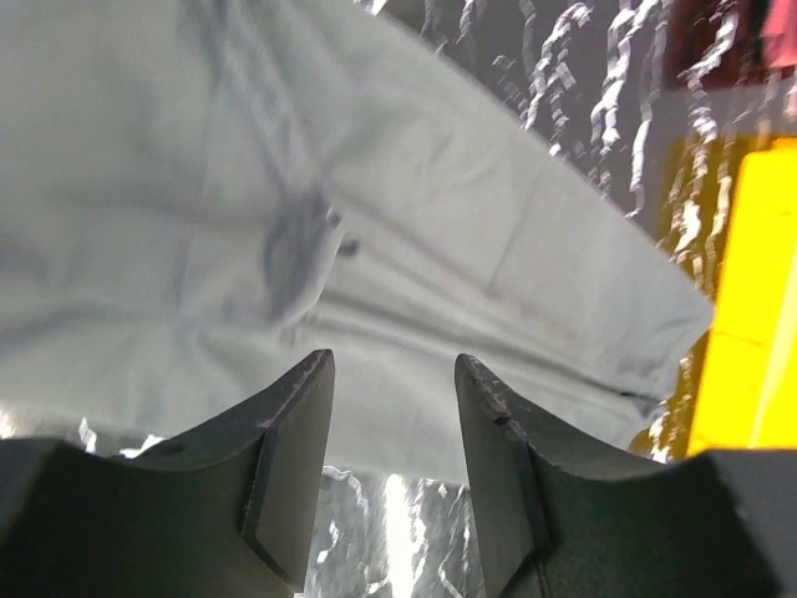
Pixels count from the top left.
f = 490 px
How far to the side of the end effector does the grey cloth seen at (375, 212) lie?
left 0.012 m
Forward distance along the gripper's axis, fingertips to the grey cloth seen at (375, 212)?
roughly 0.114 m
